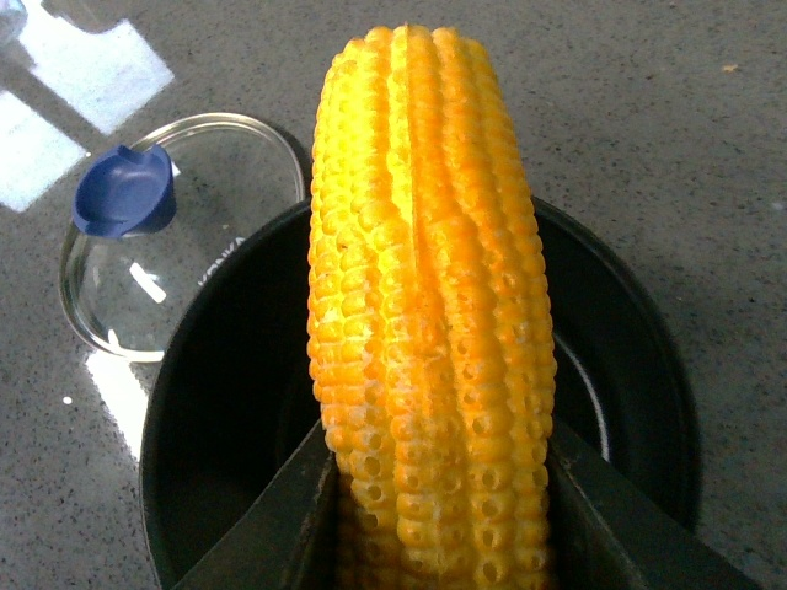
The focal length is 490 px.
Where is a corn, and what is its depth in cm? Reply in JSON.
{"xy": [424, 309], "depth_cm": 7.5}
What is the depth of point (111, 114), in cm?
34.1
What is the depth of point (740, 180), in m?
0.218
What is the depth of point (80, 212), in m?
0.229
